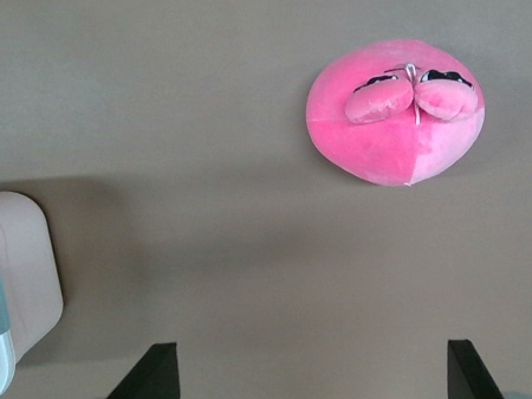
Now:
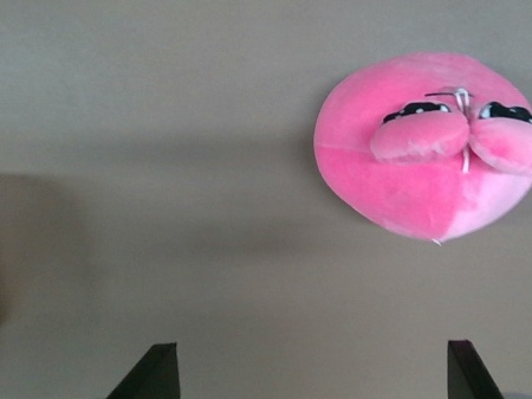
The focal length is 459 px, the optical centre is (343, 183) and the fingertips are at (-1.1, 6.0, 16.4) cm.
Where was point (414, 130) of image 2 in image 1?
[372, 93]
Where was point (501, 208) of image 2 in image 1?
[455, 153]
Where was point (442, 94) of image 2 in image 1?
[396, 69]
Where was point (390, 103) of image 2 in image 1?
[358, 81]
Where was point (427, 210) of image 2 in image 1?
[395, 157]
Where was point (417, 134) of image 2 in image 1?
[375, 96]
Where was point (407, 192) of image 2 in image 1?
[378, 145]
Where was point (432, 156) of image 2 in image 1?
[387, 111]
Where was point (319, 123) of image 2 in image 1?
[309, 104]
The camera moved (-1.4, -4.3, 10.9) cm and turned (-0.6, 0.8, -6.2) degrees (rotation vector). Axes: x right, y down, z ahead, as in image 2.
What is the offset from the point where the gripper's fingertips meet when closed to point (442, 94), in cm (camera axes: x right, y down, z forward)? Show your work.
Match in image 1: (396, 69)
Lens distortion: small
Corrected for the turn = (396, 69) rotated by (0.6, -0.8, 6.2) degrees = (402, 70)
Shift in x = 402 - 442 = -40 px
Pixels from centre = 402 - 343 = 59 px
Depth = (focal length * move right - pixels from centre * move ahead) / shift = (459 * (-1.4) - 59 * 10.9) / (-40) = (-642.6 - 643.1) / (-40) = -1285.7 / (-40) = 32.1 cm
Right of the camera = (x - centre x) * depth / focal length = (442 - 343) * 32.1 / 459 = 6.9 cm
Down from the camera = (y - centre y) * depth / focal length = (94 - 183) * 32.1 / 459 = -6.2 cm
Offset = (right, down, depth) - fingertips = (6.9, -6.2, 32.1) - (-1.1, 6.0, 16.4) = (8.0, -12.2, 15.7) cm
Would the fingertips close on that exact spot? no
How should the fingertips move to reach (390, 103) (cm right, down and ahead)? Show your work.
Match in image 1: (358, 81)
Lens distortion: small
Corrected for the turn = (358, 81) rotated by (0.6, -0.8, 6.2) degrees = (363, 78)
Shift in x = 363 - 390 = -27 px
Pixels from centre = 363 - 343 = 20 px
Depth = (focal length * move right - pixels from centre * move ahead) / shift = (459 * (-1.4) - 20 * 10.9) / (-27) = (-642.6 - 218) / (-27) = -860.6 / (-27) = 31.9 cm
Right of the camera = (x - centre x) * depth / focal length = (390 - 343) * 31.9 / 459 = 3.3 cm
Down from the camera = (y - centre y) * depth / focal length = (103 - 183) * 31.9 / 459 = -5.6 cm
Offset = (right, down, depth) - fingertips = (3.3, -5.6, 31.9) - (-1.1, 6.0, 16.4) = (4.4, -11.6, 15.5) cm
Would the fingertips close on that exact spot? no
